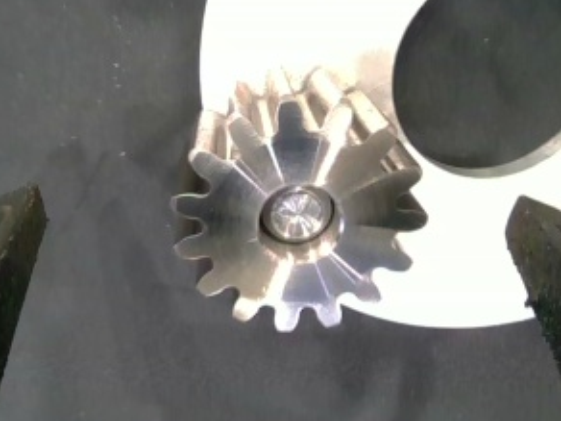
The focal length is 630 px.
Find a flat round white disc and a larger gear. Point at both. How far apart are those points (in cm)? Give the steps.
Flat round white disc: at (321, 18), depth ~ 14.1 cm
Larger gear: at (296, 200), depth ~ 11.4 cm
Difference across the image ~ 4.3 cm
Depth difference = 14.1 - 11.4 = 2.7 cm
Distance = sqrt(difference across the image**2 + depth difference**2) = sqrt(4.3**2 + 2.7**2) = 5.1 cm
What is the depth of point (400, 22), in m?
0.141
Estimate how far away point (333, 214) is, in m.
0.115
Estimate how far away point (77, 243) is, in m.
0.170
